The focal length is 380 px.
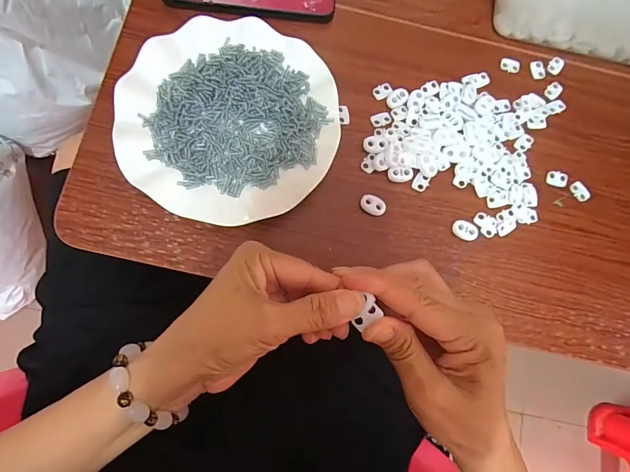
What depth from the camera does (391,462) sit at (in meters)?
0.48

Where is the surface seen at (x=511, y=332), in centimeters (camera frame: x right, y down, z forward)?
(17.0, 8.5, 34.3)

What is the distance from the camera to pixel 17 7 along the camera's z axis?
0.47 meters

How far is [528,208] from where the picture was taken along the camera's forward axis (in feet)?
1.18

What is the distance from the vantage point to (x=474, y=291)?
0.34 m

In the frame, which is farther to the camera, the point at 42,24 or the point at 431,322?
the point at 42,24

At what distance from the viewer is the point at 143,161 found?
30.3cm

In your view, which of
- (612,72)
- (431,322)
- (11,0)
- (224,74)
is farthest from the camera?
(11,0)

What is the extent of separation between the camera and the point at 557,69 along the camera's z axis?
39.6 cm

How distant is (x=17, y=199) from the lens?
0.64 metres

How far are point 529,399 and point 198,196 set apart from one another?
0.88m

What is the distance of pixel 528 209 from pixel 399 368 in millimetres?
218

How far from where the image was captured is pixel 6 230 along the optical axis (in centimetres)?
62.9

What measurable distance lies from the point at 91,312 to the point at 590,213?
51.4 cm

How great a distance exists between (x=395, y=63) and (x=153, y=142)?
24.1 cm

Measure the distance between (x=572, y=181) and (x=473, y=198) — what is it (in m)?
0.10

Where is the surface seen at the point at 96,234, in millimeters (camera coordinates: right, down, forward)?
(-186, -1, 307)

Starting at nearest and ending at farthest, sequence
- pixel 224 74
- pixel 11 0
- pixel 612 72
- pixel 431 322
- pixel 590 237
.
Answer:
pixel 431 322
pixel 224 74
pixel 590 237
pixel 612 72
pixel 11 0

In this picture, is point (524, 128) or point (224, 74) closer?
point (224, 74)

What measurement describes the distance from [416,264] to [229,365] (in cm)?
13.8

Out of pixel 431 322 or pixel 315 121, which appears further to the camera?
pixel 315 121

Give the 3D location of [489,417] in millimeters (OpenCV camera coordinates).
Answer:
(98, 103, 222)

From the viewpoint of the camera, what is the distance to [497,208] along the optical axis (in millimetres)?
357
